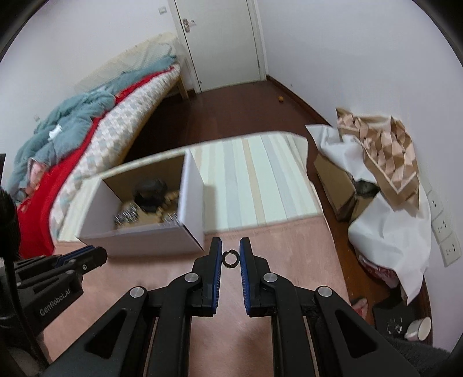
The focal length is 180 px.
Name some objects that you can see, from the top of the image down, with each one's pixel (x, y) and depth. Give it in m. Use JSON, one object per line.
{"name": "white cardboard box", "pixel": [181, 172], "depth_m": 0.272}
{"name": "bed", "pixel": [258, 187], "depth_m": 0.274}
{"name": "brown cardboard box", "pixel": [339, 188], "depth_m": 0.592}
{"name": "black round object", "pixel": [149, 195], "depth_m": 0.249}

